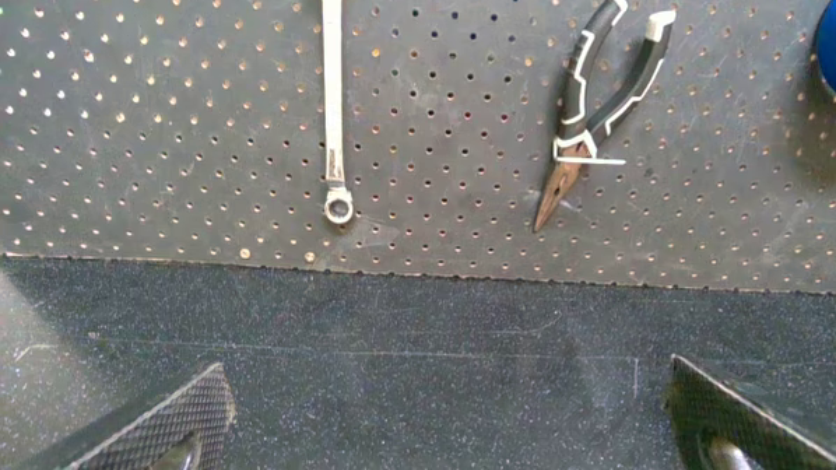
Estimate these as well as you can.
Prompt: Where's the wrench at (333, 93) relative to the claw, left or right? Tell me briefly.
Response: Left, no doubt.

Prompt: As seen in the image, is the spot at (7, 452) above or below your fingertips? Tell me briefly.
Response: The spot at (7, 452) appears below the fingertips in the image.

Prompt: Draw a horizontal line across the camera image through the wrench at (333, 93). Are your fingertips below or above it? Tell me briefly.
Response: The fingertips appear below the wrench at (333, 93) in the camera image.

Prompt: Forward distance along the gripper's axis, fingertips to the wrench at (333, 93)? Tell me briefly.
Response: About 0.241 meters.

